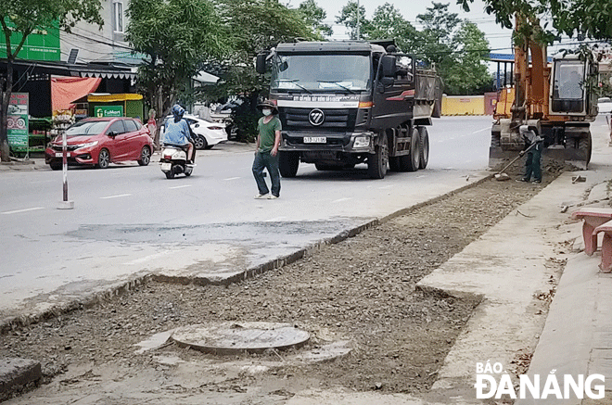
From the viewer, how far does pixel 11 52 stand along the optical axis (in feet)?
96.1

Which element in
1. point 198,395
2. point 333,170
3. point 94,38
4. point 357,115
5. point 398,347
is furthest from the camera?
point 94,38

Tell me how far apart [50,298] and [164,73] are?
29.5 meters

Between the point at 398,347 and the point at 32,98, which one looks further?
the point at 32,98

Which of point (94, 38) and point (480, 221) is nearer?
point (480, 221)

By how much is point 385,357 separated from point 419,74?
63.9 ft

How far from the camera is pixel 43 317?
7266 millimetres

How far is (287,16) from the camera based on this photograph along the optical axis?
139ft

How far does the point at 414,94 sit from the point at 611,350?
19.2 m

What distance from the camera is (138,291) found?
839 centimetres

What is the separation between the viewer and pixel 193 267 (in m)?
9.16

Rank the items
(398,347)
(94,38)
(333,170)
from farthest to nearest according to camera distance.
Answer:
(94,38), (333,170), (398,347)

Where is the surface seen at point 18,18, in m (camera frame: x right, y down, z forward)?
(-7.96, -5.10, 25.55)

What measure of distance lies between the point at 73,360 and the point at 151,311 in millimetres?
1453

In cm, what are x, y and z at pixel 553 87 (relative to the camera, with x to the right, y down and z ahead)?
(700, -326, 2617)

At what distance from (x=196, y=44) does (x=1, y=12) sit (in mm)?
10851

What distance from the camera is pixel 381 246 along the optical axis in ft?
37.7

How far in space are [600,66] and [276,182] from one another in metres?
12.4

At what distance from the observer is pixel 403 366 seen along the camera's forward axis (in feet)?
20.1

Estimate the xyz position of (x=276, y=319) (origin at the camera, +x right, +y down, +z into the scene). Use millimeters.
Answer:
(-235, 939, 7426)

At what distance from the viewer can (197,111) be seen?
52062 millimetres

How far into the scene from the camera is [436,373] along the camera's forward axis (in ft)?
19.3

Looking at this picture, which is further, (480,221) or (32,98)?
(32,98)
